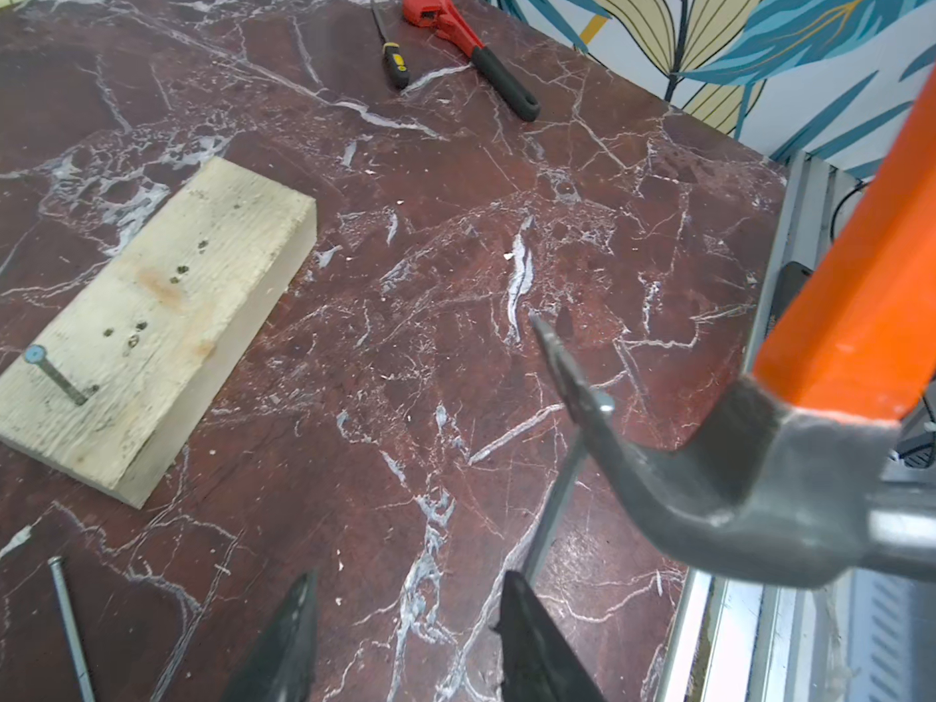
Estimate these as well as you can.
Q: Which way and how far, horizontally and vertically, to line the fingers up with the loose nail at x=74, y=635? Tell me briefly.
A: You'd go 152 millimetres left and 118 millimetres down.
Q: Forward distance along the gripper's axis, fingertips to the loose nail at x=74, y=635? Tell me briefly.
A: Approximately 62 millimetres.
